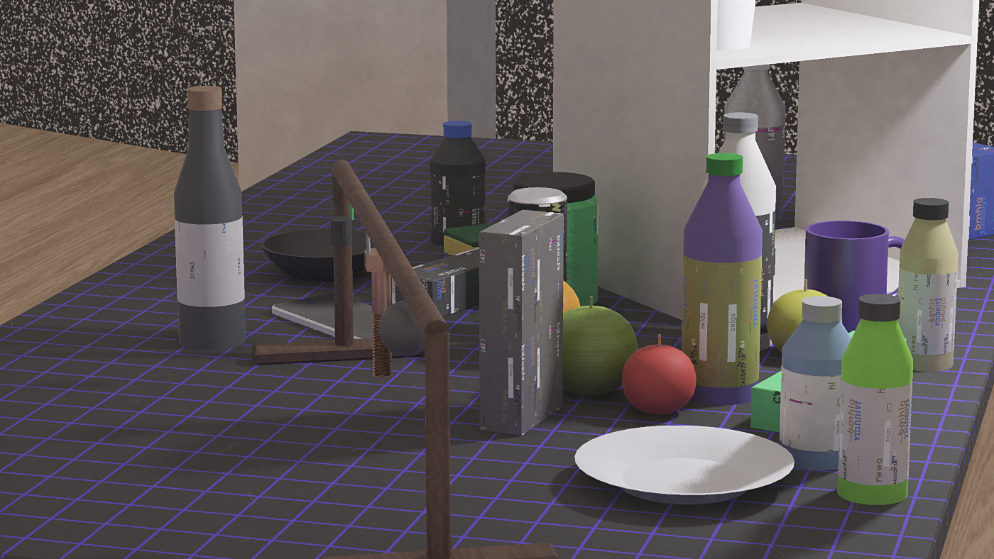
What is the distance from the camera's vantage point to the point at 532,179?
2323 millimetres

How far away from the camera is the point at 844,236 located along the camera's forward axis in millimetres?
2289

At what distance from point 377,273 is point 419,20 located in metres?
2.11

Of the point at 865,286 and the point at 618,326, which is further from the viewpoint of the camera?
the point at 865,286

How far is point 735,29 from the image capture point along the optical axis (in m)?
2.27

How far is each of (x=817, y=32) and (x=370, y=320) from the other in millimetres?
519

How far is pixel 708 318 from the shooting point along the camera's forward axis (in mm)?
2025

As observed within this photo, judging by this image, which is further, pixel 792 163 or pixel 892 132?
pixel 792 163

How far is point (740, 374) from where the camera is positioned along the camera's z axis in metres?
2.04

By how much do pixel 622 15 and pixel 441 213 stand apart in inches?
14.11

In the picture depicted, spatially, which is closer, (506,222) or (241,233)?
(506,222)

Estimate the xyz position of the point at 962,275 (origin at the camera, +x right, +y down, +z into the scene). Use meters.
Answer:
(0.454, -0.004, 2.413)

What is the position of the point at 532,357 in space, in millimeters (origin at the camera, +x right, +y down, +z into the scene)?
(29, 62, 1965)

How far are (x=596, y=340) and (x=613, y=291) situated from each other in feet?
1.23

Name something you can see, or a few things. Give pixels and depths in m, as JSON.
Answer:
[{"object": "bottle", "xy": [929, 286], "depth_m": 2.116}, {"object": "plate", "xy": [684, 462], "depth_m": 1.883}]

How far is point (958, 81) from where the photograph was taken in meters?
2.38

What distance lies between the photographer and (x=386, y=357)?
200.2 centimetres

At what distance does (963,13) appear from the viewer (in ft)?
7.74
